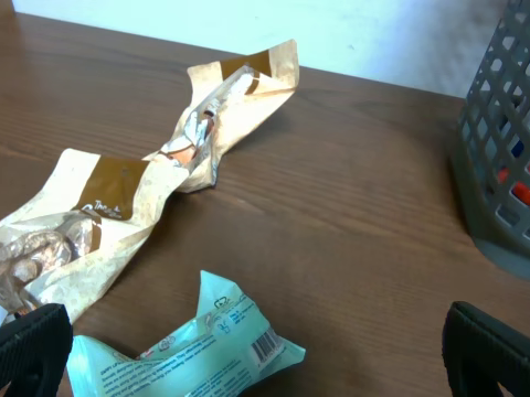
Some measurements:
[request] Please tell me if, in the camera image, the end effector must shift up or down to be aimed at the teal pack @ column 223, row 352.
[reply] Down
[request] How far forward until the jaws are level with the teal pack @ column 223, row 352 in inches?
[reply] About 2.5 inches
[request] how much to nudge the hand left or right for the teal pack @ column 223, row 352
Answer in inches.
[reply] 0.3 inches left
